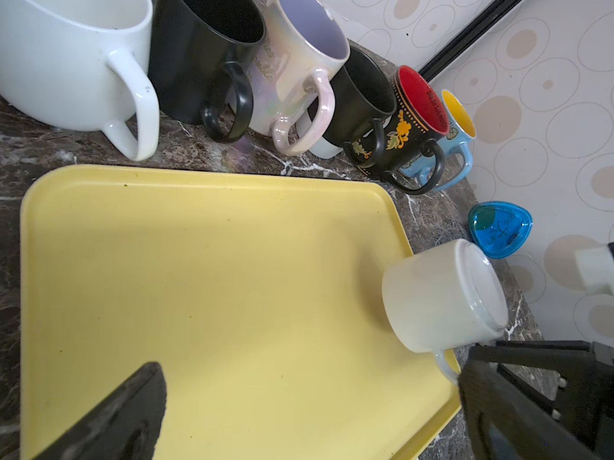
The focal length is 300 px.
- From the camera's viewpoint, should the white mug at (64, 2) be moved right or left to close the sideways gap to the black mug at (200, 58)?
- right
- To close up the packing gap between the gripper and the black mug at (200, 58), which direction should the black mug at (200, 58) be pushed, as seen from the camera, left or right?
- right
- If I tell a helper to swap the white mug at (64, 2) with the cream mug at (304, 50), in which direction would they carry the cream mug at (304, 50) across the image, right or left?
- left
